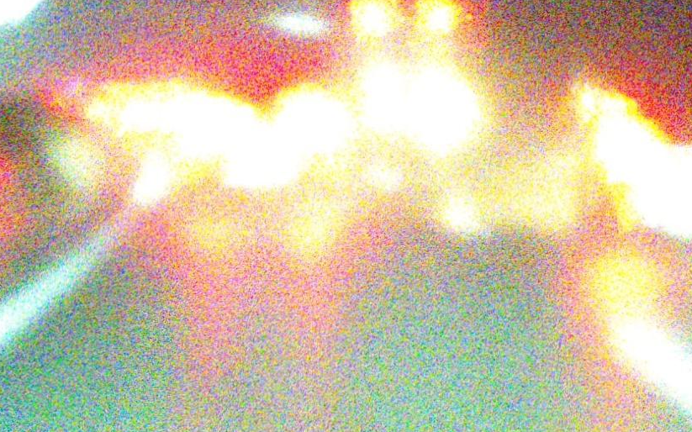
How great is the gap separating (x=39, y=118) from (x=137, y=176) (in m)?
2.92

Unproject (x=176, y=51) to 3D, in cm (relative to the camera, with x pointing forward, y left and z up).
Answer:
(3683, 217, 208)

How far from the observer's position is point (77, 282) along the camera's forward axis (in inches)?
918

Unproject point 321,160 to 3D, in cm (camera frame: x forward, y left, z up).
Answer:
(3444, 29, 66)

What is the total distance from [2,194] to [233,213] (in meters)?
3.62

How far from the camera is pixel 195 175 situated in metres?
34.4

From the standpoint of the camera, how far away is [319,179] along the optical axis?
34.5m

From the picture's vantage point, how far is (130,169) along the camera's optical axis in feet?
121

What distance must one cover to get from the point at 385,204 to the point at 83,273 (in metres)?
10.7

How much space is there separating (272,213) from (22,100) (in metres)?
4.16

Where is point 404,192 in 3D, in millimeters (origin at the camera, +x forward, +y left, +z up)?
(34828, -700, 275)

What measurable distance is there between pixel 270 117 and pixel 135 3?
3.25m

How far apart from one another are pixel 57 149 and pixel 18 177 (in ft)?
2.10

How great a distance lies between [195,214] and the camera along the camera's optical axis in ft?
113

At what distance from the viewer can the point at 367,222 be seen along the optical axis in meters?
34.5

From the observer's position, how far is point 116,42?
121 feet

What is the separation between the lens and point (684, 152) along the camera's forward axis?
25.4 metres

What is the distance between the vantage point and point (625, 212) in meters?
25.3
